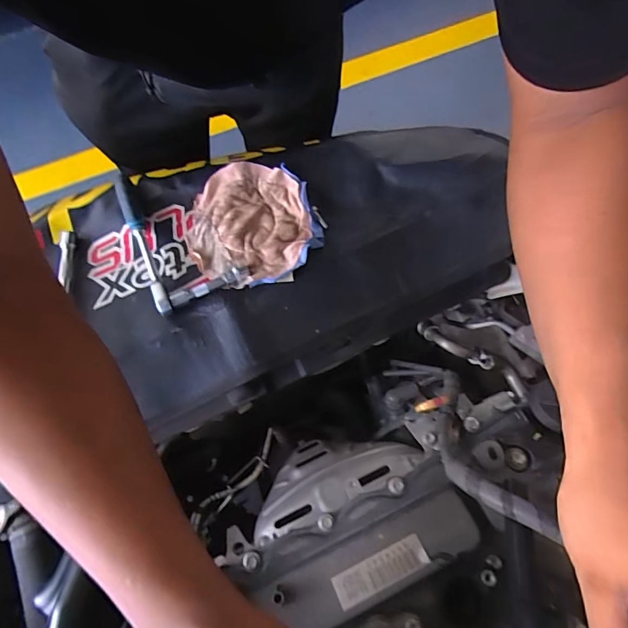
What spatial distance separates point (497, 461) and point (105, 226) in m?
0.51

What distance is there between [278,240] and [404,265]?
0.15 metres

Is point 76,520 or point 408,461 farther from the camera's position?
point 408,461

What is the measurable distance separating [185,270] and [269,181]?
152mm

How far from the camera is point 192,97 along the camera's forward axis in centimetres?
54.2

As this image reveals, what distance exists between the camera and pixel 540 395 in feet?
1.40

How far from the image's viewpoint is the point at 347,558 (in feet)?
1.28

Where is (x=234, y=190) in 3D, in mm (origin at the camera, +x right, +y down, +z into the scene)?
(-98, -152, 518)

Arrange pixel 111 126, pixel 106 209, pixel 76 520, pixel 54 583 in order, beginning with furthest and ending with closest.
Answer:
pixel 111 126
pixel 106 209
pixel 54 583
pixel 76 520

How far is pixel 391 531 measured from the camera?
399 mm

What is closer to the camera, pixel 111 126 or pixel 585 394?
pixel 585 394

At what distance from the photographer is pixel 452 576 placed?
39.7 centimetres

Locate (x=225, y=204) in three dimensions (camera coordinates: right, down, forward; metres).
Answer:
(-0.107, -0.134, 0.513)

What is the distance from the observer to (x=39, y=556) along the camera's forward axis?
43.8 cm

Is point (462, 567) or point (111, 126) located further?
point (111, 126)

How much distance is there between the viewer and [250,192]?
52.5 cm

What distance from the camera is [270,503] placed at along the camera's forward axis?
53.5 centimetres

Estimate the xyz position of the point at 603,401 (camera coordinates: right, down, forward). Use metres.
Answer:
(0.175, 0.052, 0.261)

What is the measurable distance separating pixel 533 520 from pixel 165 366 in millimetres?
366

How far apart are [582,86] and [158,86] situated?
444mm

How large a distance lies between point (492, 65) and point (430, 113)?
0.24m

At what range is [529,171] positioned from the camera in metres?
0.32

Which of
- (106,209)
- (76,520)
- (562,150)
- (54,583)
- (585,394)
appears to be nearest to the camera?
(76,520)
